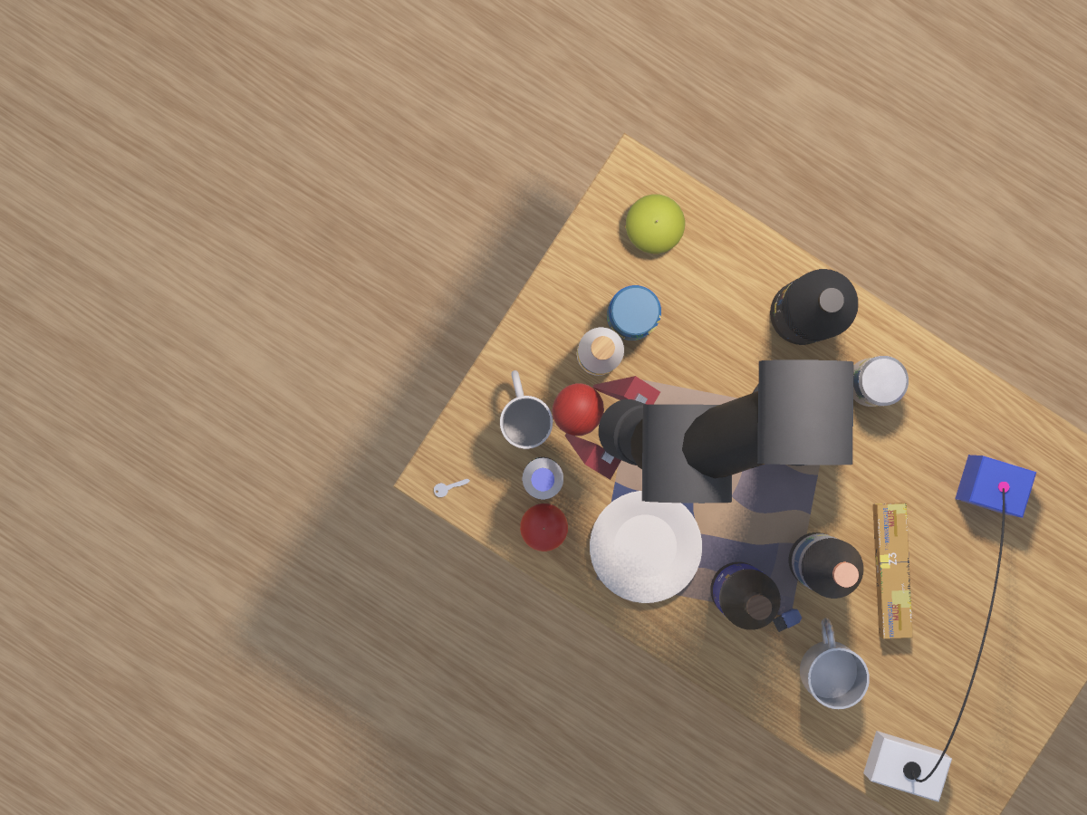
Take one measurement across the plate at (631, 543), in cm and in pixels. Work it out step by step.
True size ≈ 15.3 cm
Endpoints: (591, 531), (699, 565)
Size in pixels = √((699 - 591)² + (565 - 531)²) = 113 px
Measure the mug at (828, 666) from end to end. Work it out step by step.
True size ≈ 9.6 cm
Endpoints: (812, 647), (857, 701)
Size in pixels = √((857 - 812)² + (701 - 647)²) = 70 px
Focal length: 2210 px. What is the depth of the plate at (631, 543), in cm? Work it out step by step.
Depth = focal length × true size / size in pixels = 2210 × 15.3 / 113 = 299.2 cm
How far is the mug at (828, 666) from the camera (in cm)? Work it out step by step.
Depth = focal length × true size / size in pixels = 2210 × 9.6 / 70 = 303.1 cm
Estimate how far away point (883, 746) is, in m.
2.95
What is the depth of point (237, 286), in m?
3.66
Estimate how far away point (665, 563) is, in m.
3.02
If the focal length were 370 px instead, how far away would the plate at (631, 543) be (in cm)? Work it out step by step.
Depth = focal length × true size / size in pixels = 370 × 15.3 / 113 = 50.1 cm
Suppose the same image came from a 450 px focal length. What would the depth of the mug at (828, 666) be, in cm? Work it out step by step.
Depth = focal length × true size / size in pixels = 450 × 9.6 / 70 = 61.7 cm
